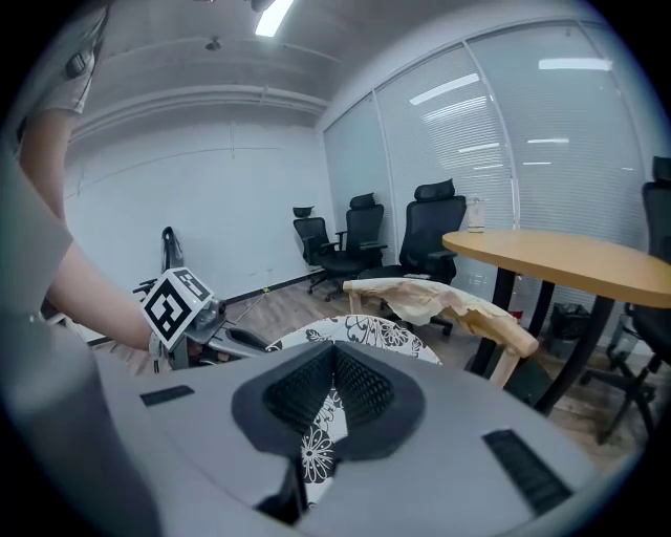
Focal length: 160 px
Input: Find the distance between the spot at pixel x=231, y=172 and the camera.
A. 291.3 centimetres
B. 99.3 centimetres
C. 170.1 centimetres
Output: C
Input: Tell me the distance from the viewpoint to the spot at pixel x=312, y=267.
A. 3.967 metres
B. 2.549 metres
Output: B
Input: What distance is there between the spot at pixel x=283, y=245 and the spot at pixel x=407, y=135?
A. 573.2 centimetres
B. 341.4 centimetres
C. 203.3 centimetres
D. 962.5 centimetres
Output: C
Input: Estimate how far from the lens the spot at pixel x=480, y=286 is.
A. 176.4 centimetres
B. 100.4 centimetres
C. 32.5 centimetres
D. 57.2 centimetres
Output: B
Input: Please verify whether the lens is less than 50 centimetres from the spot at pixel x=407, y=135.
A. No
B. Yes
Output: A
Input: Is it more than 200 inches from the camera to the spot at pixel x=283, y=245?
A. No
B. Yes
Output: A
